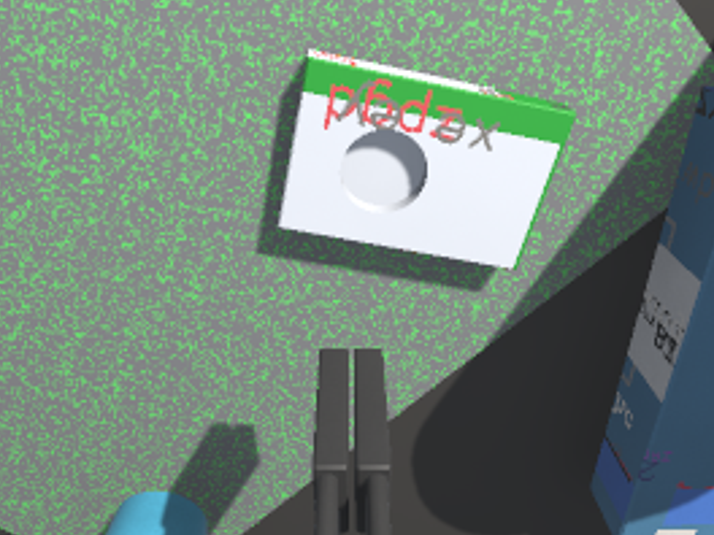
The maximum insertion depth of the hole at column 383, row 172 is 0.005m.
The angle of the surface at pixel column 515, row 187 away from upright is 90 deg.
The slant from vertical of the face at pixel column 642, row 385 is 0 deg.
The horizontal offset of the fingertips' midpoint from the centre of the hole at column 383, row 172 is 0.035m.
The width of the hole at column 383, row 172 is 0.021m.
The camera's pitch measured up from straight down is 28 deg.
